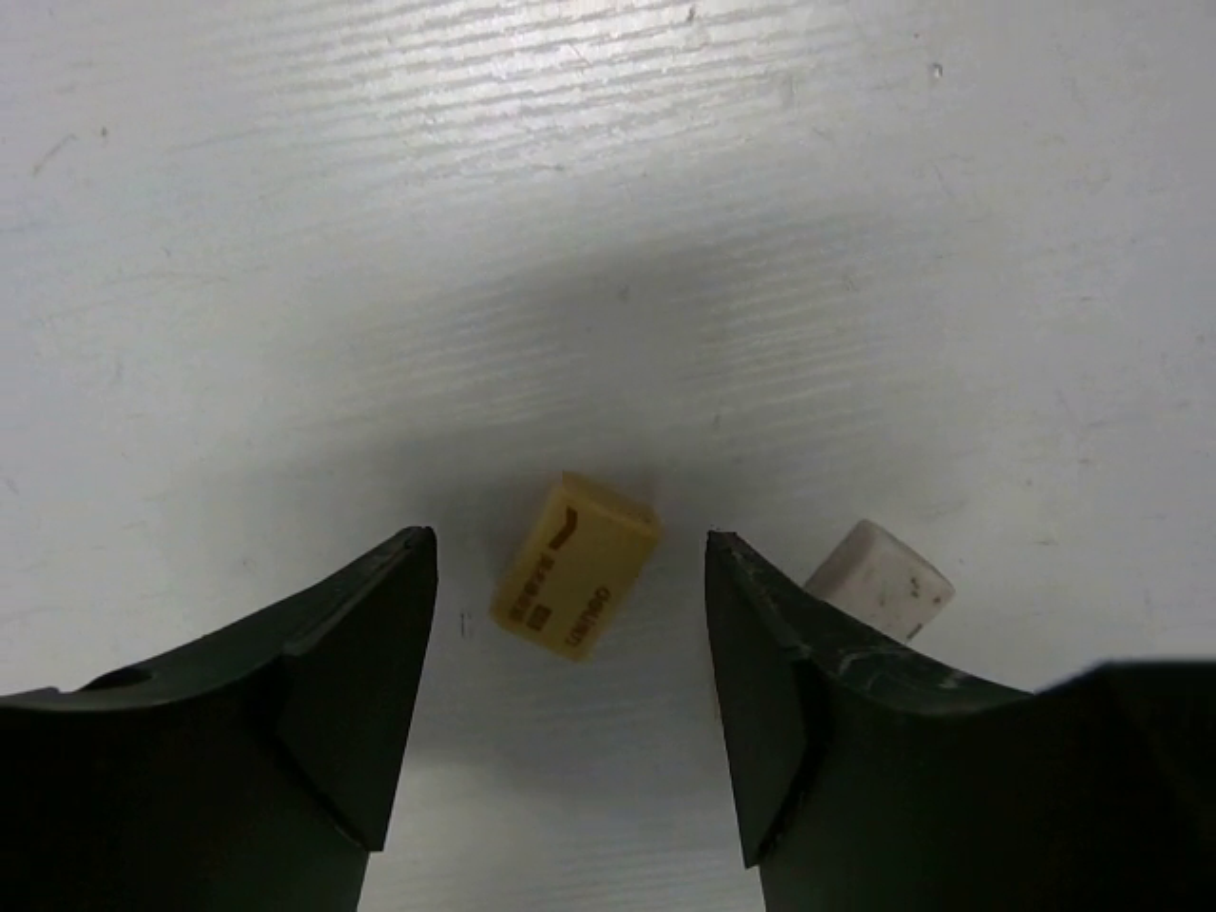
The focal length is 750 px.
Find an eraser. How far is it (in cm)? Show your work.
Position in the image: (589, 546)
Endpoints: (535, 643), (617, 493)
Size in pixels = √((617 − 535)² + (643 − 493)²) = 171 px
Real size ≈ 3.4 cm
Distance from the camera = focal length × real size ÷ size in pixels = 750 × 3.4 ÷ 171 = 14.9 cm
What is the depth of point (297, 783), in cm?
8.1
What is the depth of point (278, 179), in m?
0.13
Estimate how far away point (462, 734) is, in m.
0.17
